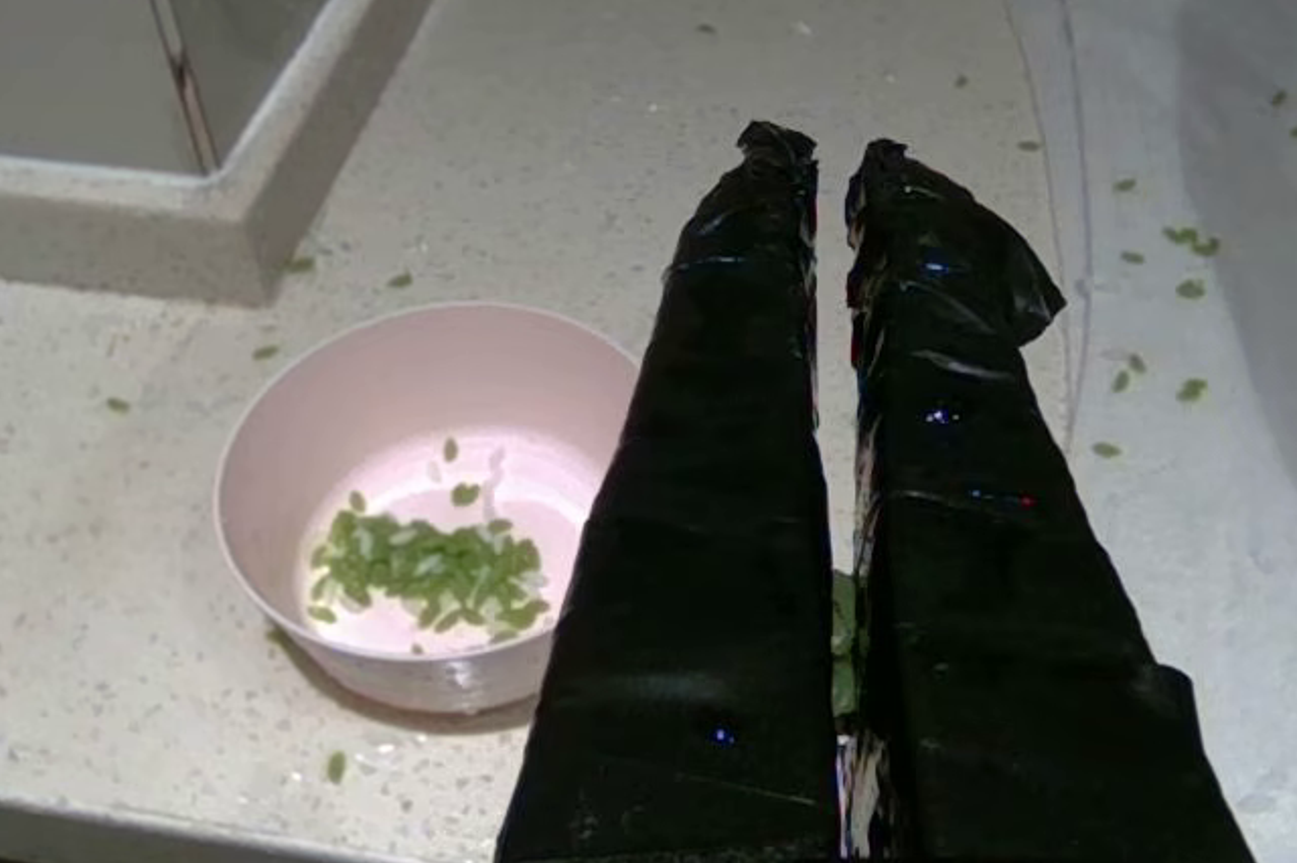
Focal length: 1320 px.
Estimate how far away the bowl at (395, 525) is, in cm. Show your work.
Actual size ≈ 11.3 cm
Endpoints: (344, 686), (466, 304)
Size in the image = sqrt((466 - 344)^2 + (686 - 304)^2) = 401 px
Depth = focal length * actual size / size in the image = 1320 * 11.3 / 401 = 37.2 cm
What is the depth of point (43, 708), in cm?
34.2
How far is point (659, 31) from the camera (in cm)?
57.5
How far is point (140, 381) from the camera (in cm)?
42.3
